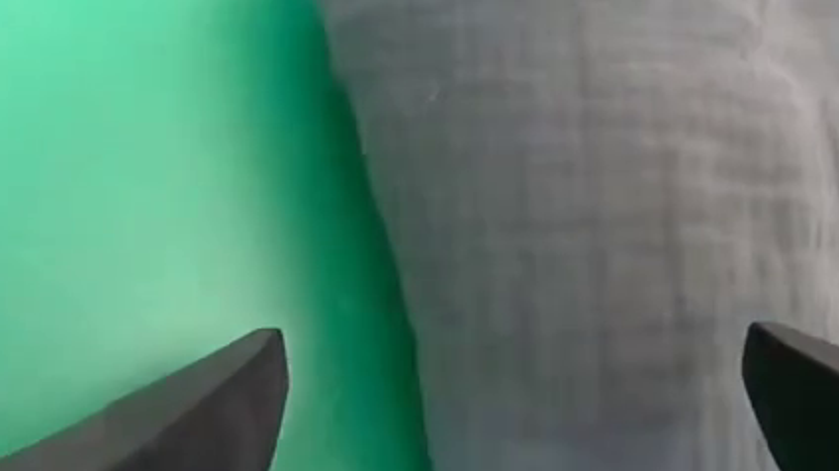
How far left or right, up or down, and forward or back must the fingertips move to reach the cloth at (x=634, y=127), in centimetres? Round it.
2 centimetres to the right, 4 centimetres up and 2 centimetres forward.
